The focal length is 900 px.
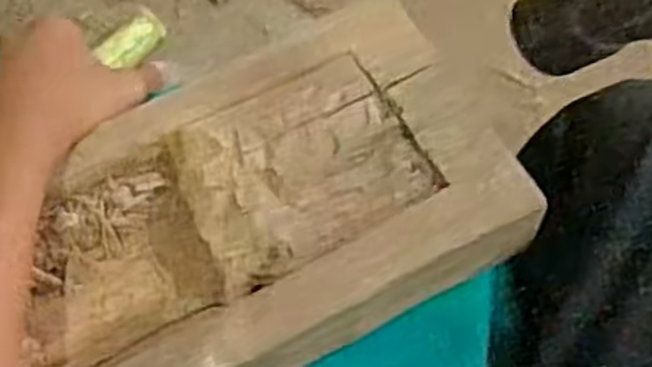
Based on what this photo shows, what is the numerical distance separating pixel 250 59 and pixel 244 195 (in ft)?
0.253

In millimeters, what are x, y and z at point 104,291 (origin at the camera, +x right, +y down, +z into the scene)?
(-103, 51, 412)

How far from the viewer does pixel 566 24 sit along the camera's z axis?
0.878 feet

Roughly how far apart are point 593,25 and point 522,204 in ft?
0.487

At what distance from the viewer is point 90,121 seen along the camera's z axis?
1.355ft

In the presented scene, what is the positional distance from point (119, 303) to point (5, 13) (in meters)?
0.831

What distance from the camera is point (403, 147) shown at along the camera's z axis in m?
0.415

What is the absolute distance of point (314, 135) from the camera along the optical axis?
41.6 centimetres

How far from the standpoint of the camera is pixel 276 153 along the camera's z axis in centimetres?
41.2

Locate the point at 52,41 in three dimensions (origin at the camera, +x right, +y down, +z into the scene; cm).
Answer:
(-13.5, -7.0, 43.2)

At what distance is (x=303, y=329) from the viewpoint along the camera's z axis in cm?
37.7

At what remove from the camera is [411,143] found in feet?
1.364

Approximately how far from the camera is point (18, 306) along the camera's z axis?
0.333 meters

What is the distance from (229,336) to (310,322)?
34 mm

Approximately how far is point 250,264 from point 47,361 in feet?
0.341

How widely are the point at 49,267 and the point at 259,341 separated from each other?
110 mm

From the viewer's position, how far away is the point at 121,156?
1.381ft

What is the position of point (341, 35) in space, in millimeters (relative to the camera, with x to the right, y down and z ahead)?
(7, -72, 442)
